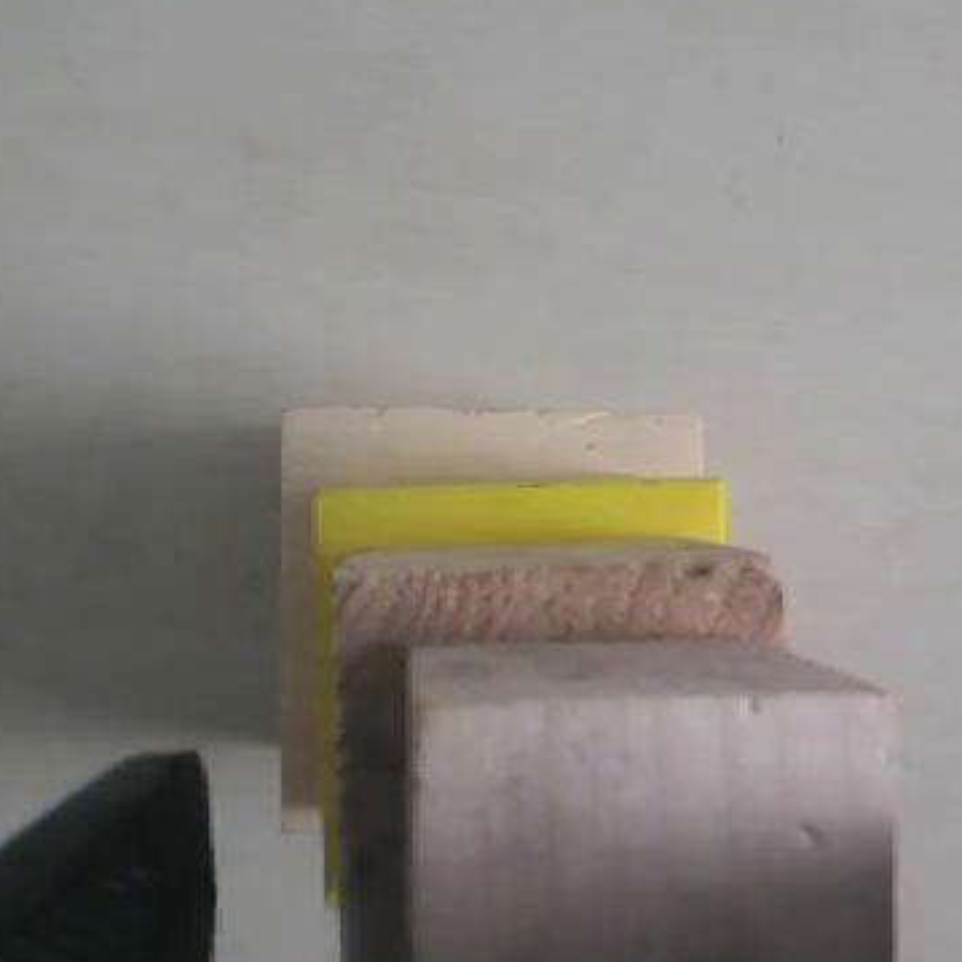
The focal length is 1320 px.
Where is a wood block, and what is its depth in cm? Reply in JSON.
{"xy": [657, 821], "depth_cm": 10.4}
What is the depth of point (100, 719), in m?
0.312
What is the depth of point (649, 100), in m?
0.330
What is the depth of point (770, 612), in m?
0.144
